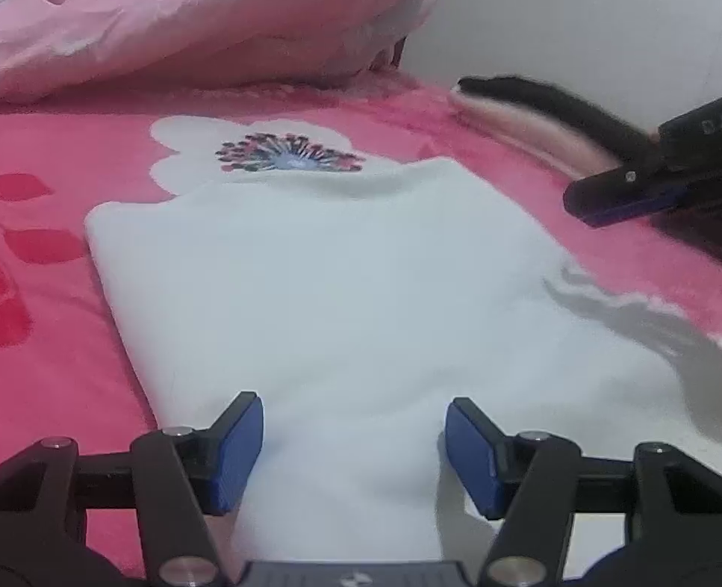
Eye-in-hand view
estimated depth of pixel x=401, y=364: 19.3 cm.
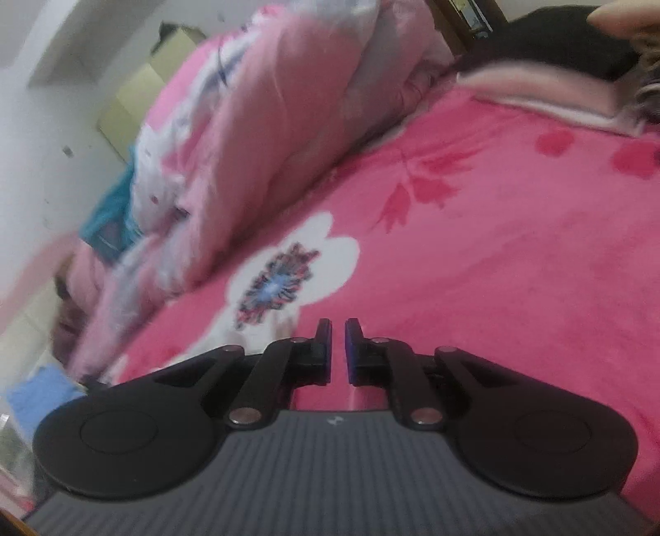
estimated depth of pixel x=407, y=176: 34.7 cm.
